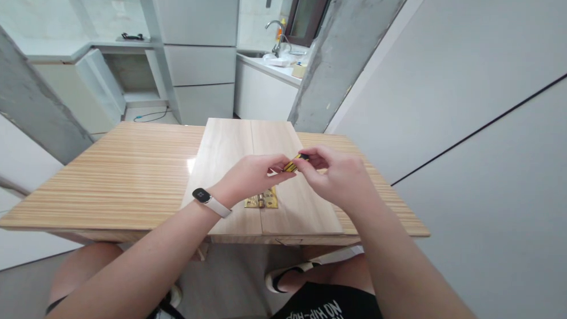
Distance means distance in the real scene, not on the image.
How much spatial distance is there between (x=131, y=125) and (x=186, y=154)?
29.7 cm

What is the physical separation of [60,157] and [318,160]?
63.2cm

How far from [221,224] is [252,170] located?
0.18 metres

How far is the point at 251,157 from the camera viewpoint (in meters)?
0.30

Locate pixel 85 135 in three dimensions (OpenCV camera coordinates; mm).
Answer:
(-705, -111, 512)

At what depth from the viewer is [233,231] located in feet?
1.11

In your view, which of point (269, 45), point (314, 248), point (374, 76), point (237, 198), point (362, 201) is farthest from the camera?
point (269, 45)

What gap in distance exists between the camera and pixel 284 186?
45.7cm

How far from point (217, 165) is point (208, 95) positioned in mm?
1306

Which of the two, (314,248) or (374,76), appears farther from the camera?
(314,248)

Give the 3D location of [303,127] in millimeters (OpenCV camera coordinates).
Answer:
(98, -219, 963)

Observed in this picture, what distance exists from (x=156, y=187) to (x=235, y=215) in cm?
20.2

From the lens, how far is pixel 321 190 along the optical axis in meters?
0.27

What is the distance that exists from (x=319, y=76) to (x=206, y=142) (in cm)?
59.0

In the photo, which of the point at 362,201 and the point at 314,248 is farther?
the point at 314,248

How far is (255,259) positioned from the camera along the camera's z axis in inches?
35.71

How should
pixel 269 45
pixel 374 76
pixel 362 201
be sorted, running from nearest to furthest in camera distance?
1. pixel 362 201
2. pixel 374 76
3. pixel 269 45

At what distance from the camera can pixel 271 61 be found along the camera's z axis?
45.81 inches

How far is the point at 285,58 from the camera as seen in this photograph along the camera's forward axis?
121.5 centimetres

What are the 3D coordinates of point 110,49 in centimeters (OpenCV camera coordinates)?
(-153.1, -131.2, 128.5)

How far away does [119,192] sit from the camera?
1.107 ft

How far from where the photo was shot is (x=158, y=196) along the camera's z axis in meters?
0.35
